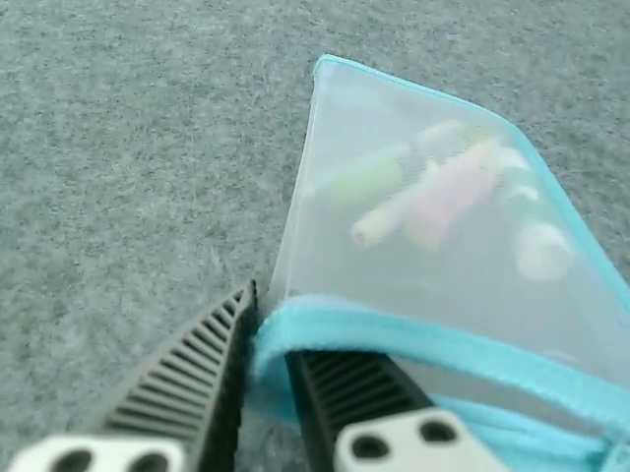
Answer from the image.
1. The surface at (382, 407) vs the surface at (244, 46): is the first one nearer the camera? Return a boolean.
True
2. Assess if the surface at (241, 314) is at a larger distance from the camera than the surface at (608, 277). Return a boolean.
False
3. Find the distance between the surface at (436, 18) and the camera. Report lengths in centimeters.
29.1 centimetres.
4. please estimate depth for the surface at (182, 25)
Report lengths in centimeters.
26.1 centimetres.
